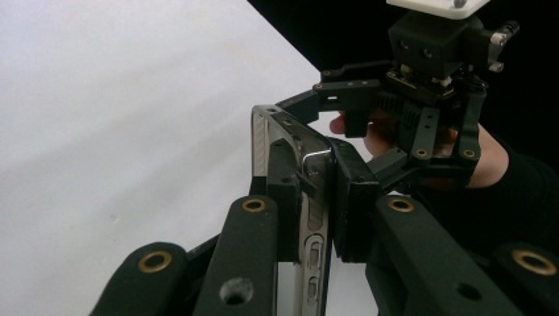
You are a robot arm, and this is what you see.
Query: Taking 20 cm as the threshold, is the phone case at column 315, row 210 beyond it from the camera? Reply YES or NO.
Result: NO
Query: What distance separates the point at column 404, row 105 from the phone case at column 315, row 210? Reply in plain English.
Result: About 15 cm, straight-line.
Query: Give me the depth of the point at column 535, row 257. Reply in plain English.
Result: I'd estimate 6 cm.
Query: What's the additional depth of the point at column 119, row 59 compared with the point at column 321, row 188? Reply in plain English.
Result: The point at column 119, row 59 sits 20 cm further back.
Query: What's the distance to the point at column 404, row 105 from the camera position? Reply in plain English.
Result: The camera is 20 cm from the point at column 404, row 105.
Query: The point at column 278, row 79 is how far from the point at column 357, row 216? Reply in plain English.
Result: Around 37 cm.
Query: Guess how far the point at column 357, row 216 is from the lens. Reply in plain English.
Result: Around 8 cm.
